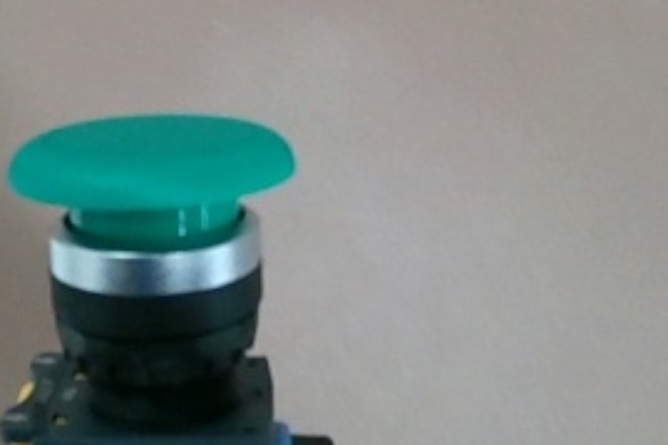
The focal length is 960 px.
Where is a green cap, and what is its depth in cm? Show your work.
Position in the image: (145, 182)
Edge pixels: (11, 182), (279, 182)
Apparent size = 279 - 11 = 268 px
Real size ≈ 3.6 cm
Distance = focal length * real size / apparent size = 960 * 3.6 / 268 = 12.9 cm
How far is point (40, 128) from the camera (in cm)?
41.2
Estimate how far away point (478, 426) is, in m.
0.41
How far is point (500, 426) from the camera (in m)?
0.41
